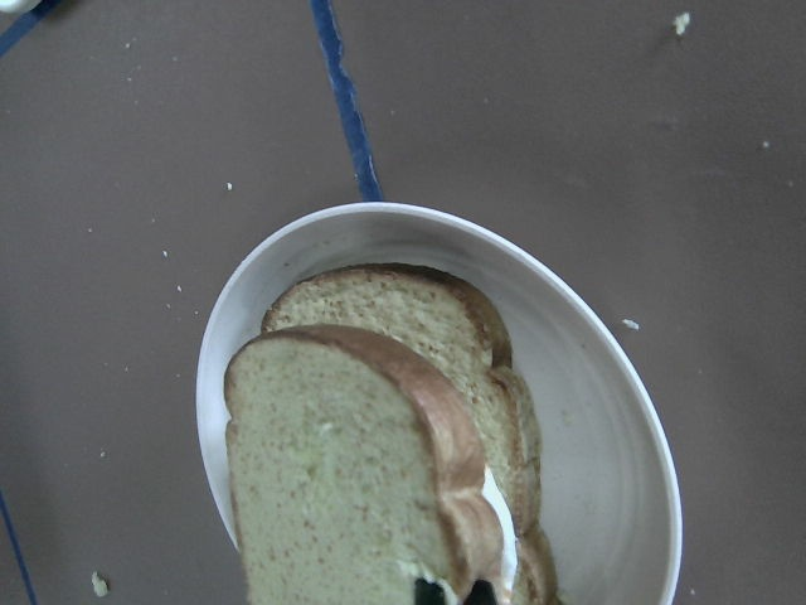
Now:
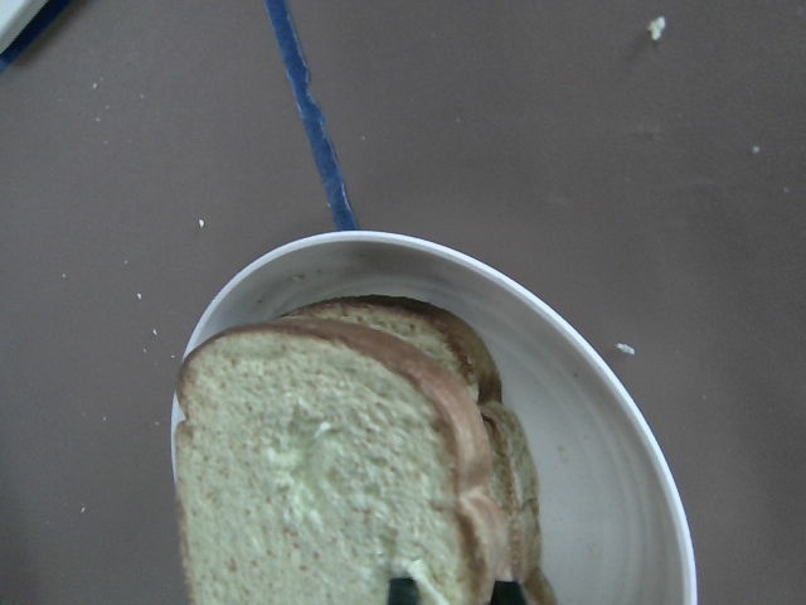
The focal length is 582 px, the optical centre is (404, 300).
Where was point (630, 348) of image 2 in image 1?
[635, 324]
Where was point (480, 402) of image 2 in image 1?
[493, 367]
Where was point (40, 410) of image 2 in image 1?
[63, 358]
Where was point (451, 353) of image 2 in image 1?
[469, 320]
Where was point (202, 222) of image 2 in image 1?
[230, 185]
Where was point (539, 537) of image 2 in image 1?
[539, 492]
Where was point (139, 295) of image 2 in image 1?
[165, 253]
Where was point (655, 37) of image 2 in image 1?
[679, 32]
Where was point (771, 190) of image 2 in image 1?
[777, 183]
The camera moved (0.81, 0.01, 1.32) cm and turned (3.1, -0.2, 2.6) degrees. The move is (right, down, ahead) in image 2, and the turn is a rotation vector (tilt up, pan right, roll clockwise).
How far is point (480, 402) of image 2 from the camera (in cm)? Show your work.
Same point in image 1: (493, 367)
Lens distortion: small
With the camera's turn undone = (493, 367) rotated by (-3.1, 0.2, -2.6) degrees = (499, 395)
Parallax in x = 499 - 480 = 19 px
Pixels from centre = 499 - 404 = 95 px
Depth = (focal length * move right - pixels from centre * move ahead) / parallax = (582 * 0.81 - 95 * 1.32) / 19 = (471.42 - 125.4) / 19 = 346.02 / 19 = 18.2 cm
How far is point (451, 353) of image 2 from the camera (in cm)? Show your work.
Same point in image 1: (469, 320)
Lens distortion: small
With the camera's turn undone = (469, 320) rotated by (-3.1, 0.2, -2.6) degrees = (473, 349)
Parallax in x = 473 - 451 = 22 px
Pixels from centre = 473 - 404 = 69 px
Depth = (focal length * move right - pixels from centre * move ahead) / parallax = (582 * 0.81 - 69 * 1.32) / 22 = (471.42 - 91.08) / 22 = 380.34 / 22 = 17.3 cm
